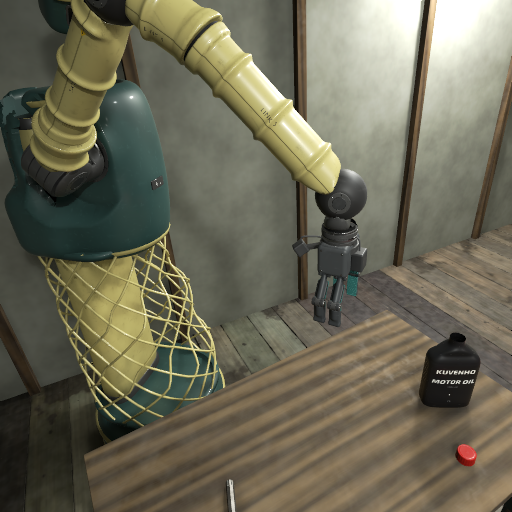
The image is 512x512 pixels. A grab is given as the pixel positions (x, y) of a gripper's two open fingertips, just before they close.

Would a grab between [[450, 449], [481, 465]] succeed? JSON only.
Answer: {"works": true}

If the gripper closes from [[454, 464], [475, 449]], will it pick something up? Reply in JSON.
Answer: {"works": true}

